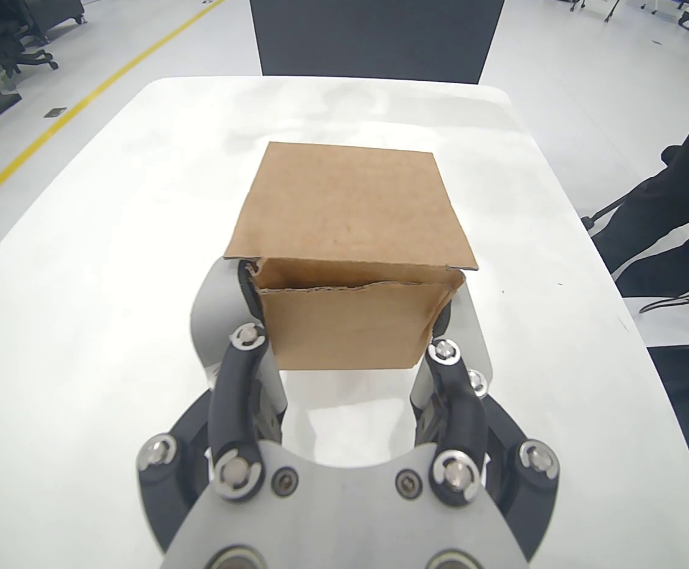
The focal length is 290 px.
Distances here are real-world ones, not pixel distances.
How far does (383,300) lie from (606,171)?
6.867 feet

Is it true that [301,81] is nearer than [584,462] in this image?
No

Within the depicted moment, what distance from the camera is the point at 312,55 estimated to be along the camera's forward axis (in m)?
0.908

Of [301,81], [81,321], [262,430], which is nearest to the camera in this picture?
[262,430]

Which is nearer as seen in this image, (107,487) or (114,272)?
(107,487)

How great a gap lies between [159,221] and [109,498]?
233 millimetres

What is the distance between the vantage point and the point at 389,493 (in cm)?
5.6

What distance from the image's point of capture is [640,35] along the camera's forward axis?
3206 millimetres

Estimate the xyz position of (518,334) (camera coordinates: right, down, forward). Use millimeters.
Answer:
(133, 39, 219)

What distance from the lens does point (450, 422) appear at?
0.070 m

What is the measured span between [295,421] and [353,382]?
0.045m

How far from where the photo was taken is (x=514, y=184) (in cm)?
32.0

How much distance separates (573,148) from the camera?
1605 mm

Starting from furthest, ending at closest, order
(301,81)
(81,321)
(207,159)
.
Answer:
(301,81), (207,159), (81,321)

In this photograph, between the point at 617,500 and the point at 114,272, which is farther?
the point at 114,272

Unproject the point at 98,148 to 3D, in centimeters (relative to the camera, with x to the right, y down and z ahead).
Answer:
(-32.0, -17.7, 35.9)

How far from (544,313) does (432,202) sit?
6.94 inches

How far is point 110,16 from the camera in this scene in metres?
3.024

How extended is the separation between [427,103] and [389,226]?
41.6cm

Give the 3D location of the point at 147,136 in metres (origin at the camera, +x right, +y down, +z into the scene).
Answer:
(-0.264, -0.197, 0.373)

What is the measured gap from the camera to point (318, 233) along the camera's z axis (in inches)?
4.06

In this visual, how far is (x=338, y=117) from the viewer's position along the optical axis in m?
0.398

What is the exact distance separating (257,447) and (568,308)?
10.35 inches
